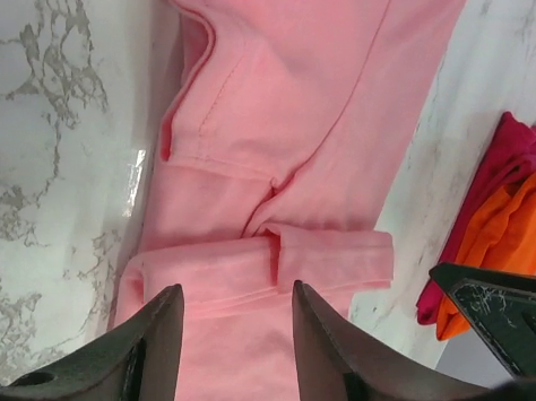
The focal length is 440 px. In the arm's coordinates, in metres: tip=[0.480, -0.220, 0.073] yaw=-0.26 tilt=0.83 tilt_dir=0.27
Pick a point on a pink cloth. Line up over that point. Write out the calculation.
Pink cloth: at (310, 62)
Going straight down, the gripper lands at: (158, 247)
Error right in the image ~ 0.093 m
Error up in the image ~ 0.062 m
Image right, in the arm's axes = (cos(yaw), sin(yaw)) = (cos(-0.26), sin(-0.26)) = (0.966, -0.257)
Image up, in the arm's axes = (-sin(yaw), cos(yaw)) = (0.257, 0.966)
Move = error right * image right + error up * image up = 0.093 * (0.966, -0.257) + 0.062 * (0.257, 0.966) = (0.106, 0.036) m
Goal = tip + move = (0.480, -0.220) + (0.106, 0.036) = (0.586, -0.184) m
Distance to move = sqrt(0.106**2 + 0.036**2) = 0.112 m
Lined up to begin with (within 0.02 m)? 0.112 >= 0.02, so no
